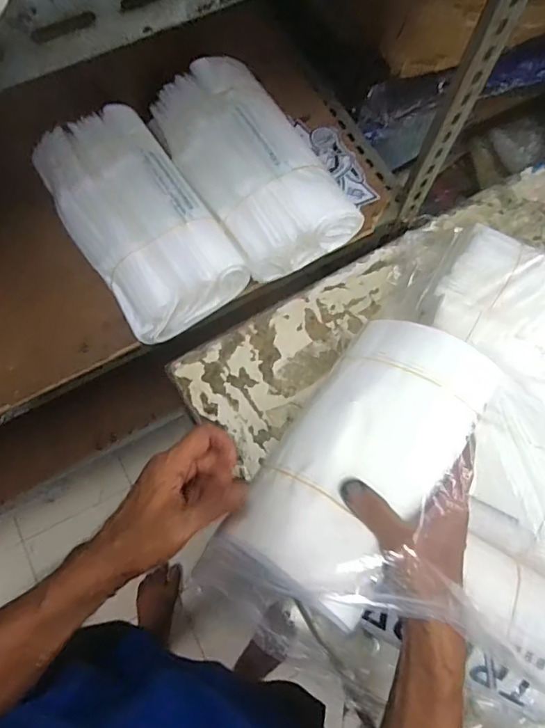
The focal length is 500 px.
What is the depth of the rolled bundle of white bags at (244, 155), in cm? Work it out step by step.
Opposite edges: (191, 63), (322, 256)
Physical size ≈ 28.3 cm
Size in the image = √((322 - 191)² + (256 - 63)²) = 233 px
Depth = focal length · physical size / size in the image = 500 · 28.3 / 233 = 60.7 cm
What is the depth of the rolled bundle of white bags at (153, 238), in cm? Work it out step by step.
Opposite edges: (73, 123), (202, 319)
Physical size ≈ 27.6 cm
Size in the image = √((202 - 73)² + (319 - 123)²) = 235 px
Depth = focal length · physical size / size in the image = 500 · 27.6 / 235 = 58.7 cm
